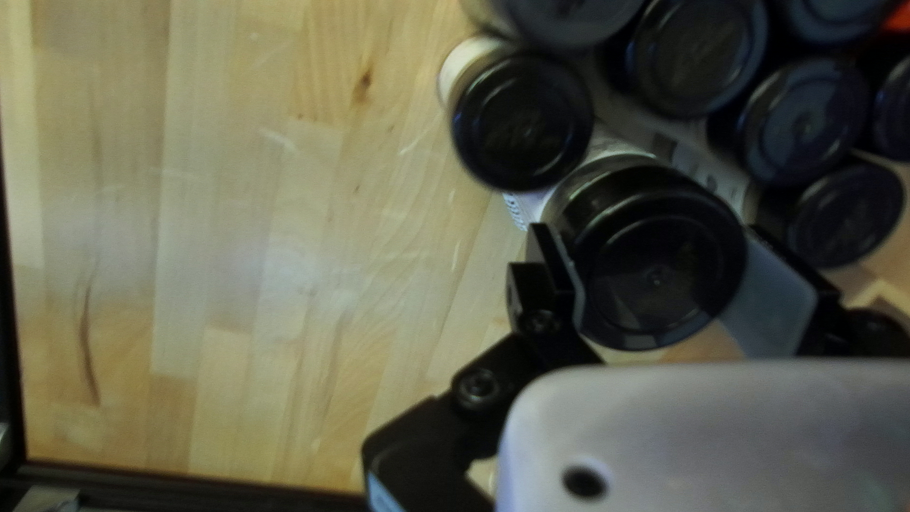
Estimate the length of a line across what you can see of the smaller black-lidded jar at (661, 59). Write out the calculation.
True size: about 4.7 cm
Edge pixels: (601, 59), (761, 59)
Size in the image = 761 - 601 = 160 px
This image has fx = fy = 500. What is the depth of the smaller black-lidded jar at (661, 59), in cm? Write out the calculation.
Depth = focal length * true size / size in the image = 500 * 4.7 / 160 = 14.7 cm
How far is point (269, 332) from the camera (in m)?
0.31
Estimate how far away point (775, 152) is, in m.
0.16
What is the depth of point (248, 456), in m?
0.35
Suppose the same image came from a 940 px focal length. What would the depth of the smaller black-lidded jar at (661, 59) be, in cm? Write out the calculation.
Depth = focal length * true size / size in the image = 940 * 4.7 / 160 = 27.6 cm
